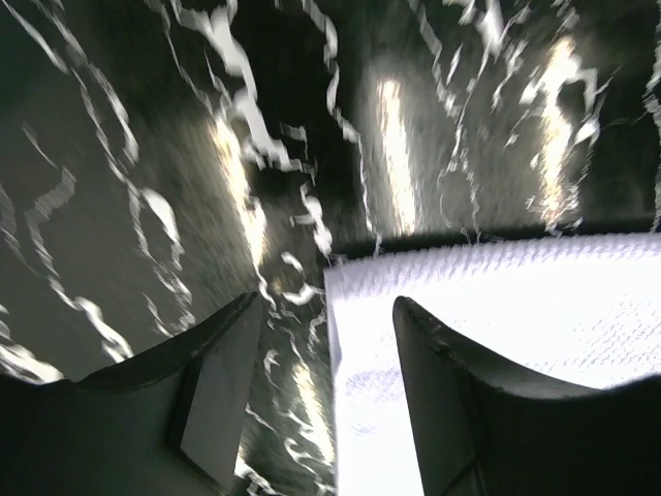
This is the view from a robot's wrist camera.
How far are the pincers' tips from the towel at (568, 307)?
Answer:
5.9 inches.
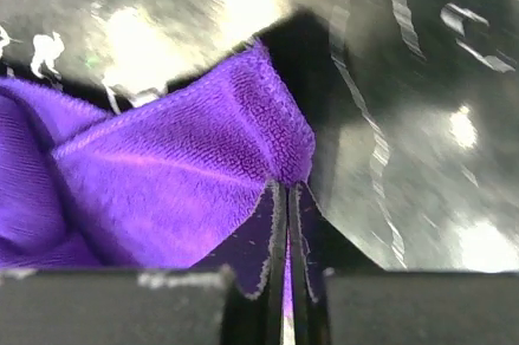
How far are the pincers' tips from the purple towel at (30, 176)?
Answer:
4.4 inches.
